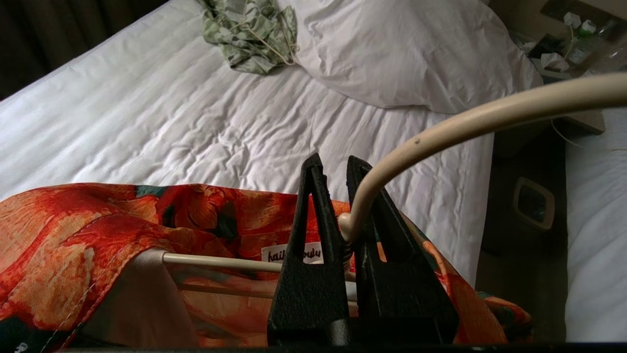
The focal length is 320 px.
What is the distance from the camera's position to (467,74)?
898 millimetres

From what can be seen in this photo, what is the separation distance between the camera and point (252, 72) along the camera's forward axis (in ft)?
3.113

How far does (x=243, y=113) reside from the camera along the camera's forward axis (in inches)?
33.78

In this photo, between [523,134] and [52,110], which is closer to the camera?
[52,110]

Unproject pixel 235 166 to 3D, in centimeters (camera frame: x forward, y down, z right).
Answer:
(75.7, -2.5, -18.7)

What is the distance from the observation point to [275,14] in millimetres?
974

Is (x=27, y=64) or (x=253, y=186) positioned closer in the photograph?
(x=253, y=186)

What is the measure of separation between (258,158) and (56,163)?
425 millimetres

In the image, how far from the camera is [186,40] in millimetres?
962

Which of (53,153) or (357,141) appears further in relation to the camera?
(357,141)

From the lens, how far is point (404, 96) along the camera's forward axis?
3.053 feet

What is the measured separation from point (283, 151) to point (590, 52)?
155.2cm

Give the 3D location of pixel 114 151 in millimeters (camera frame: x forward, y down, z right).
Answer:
(712, -57, -451)

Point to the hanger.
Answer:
[470, 118]

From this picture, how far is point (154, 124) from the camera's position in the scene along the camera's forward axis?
2.544ft

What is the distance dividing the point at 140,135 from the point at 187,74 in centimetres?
23.9

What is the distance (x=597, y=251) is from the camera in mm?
1002

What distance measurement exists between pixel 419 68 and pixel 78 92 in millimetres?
882
